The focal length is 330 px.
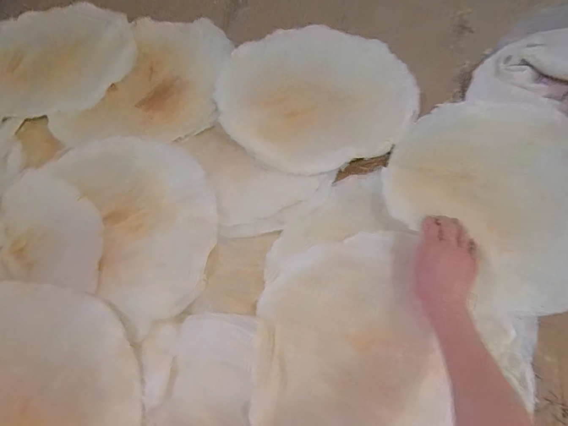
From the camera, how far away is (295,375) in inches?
16.68

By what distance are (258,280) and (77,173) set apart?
1.107 feet

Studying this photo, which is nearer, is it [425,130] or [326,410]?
[326,410]

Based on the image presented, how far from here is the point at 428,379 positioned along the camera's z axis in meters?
0.419

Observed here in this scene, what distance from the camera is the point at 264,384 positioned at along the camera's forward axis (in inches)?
16.21

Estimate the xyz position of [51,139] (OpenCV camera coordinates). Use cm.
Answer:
(-38.5, -12.1, 55.2)

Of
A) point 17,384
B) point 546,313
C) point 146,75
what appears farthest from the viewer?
point 146,75

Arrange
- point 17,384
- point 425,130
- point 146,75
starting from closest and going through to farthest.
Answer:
1. point 17,384
2. point 425,130
3. point 146,75

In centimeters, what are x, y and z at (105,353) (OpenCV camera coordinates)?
(-22.4, 17.7, 41.9)

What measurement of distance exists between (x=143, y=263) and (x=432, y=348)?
0.406m

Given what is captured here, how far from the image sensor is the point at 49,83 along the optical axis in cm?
60.4

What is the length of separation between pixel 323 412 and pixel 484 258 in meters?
0.309

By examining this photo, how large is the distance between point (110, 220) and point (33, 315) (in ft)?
0.503

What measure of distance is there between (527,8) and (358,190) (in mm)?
488

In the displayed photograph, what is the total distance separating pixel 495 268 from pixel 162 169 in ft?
1.719

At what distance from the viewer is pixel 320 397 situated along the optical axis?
0.415 m

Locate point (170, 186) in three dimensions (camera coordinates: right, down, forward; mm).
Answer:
(-178, -42, 526)

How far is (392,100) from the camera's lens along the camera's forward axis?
57.1 centimetres

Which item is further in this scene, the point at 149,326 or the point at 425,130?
the point at 425,130

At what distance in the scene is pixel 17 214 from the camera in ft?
1.674

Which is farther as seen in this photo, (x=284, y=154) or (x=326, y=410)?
(x=284, y=154)

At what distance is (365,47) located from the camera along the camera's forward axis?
595mm

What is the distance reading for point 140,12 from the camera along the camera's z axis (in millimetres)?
665
